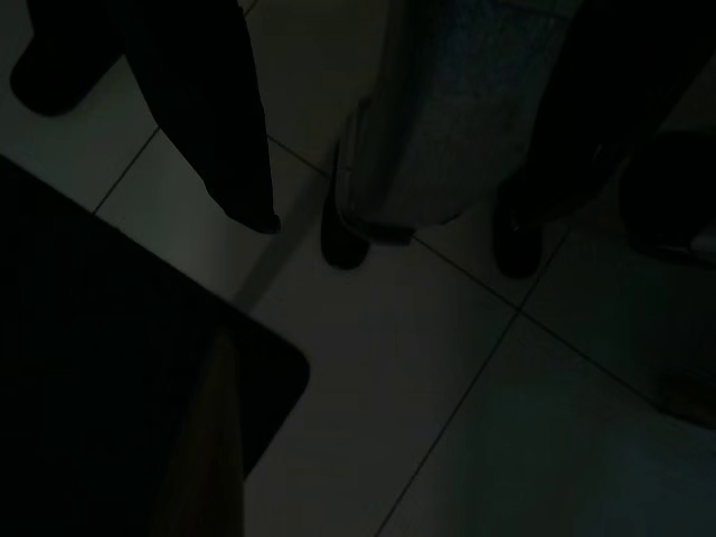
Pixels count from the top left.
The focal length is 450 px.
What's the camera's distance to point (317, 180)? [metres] 0.629 m.
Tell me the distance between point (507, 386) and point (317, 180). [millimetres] 406 mm.
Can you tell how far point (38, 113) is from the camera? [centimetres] 59.8 cm.
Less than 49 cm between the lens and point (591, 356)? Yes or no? No.
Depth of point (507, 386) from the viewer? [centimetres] 64.5 cm.
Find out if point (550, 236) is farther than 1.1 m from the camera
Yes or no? No.
